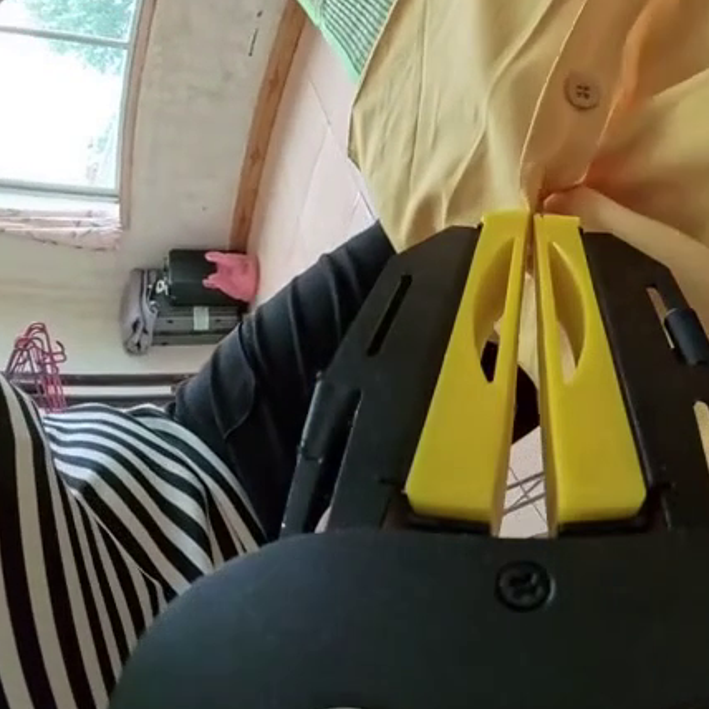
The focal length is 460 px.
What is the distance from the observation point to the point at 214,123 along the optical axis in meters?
2.73

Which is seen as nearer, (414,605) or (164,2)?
(414,605)

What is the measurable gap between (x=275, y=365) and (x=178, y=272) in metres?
2.98

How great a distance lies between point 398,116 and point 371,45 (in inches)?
4.82

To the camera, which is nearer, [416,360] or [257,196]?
[416,360]

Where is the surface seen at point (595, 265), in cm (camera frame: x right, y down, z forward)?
(5.0, -1.7, 8.6)

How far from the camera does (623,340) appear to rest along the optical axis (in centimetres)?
7.3

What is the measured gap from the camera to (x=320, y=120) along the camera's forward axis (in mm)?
2100

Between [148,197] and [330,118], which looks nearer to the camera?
[330,118]

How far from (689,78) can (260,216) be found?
312.5 cm

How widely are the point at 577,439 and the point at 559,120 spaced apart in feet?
0.38

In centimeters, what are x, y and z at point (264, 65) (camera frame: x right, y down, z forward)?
(-67.1, -168.3, 255.0)

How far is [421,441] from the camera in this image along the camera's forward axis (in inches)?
2.88

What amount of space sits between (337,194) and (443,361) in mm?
1972

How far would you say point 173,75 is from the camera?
2426 mm

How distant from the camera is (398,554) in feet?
0.19

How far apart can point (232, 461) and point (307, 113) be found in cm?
233.9

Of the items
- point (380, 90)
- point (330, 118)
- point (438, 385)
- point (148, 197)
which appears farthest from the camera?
point (148, 197)

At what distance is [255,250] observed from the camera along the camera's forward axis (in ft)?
10.44

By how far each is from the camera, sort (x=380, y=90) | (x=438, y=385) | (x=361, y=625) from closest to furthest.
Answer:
(x=361, y=625) < (x=438, y=385) < (x=380, y=90)

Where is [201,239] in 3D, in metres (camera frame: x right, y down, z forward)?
(-1.113, -0.743, 3.269)

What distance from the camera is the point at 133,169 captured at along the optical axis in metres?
2.76

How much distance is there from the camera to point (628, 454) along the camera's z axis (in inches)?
2.44
